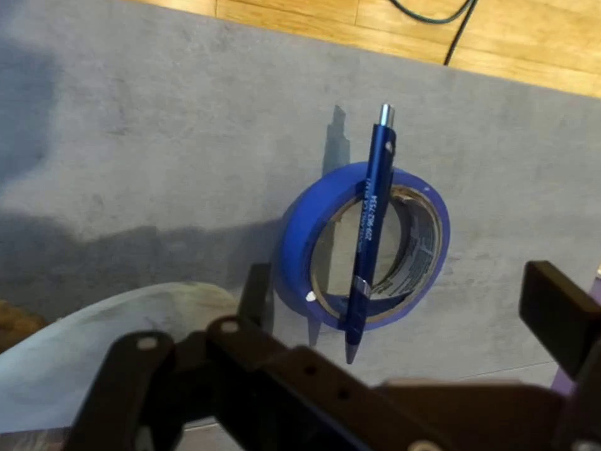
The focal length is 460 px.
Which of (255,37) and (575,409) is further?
(255,37)

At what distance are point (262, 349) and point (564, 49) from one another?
150.7 cm

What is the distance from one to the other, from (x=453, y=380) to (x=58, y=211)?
295 millimetres

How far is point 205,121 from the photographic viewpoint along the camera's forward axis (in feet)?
0.729

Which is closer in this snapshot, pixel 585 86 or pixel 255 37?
pixel 255 37

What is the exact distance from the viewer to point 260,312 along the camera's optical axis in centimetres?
12.6

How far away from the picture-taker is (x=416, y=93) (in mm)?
259

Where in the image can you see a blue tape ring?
(297, 250)

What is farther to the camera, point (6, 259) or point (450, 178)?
point (450, 178)

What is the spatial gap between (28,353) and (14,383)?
1.1 cm

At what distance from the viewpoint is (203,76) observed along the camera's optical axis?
8.45 inches

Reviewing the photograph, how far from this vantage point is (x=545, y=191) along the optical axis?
32.2 cm

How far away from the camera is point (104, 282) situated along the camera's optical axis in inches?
8.94

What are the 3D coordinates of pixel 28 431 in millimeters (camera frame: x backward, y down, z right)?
(-169, 74, -98)

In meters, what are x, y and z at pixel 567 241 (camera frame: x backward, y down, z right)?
(-0.349, 0.012, 0.204)

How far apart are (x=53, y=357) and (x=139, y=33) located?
0.442ft

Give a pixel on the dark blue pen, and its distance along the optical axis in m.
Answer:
[373, 214], 0.226 m

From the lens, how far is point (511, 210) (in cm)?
31.6

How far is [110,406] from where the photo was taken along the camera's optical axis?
3.49 inches
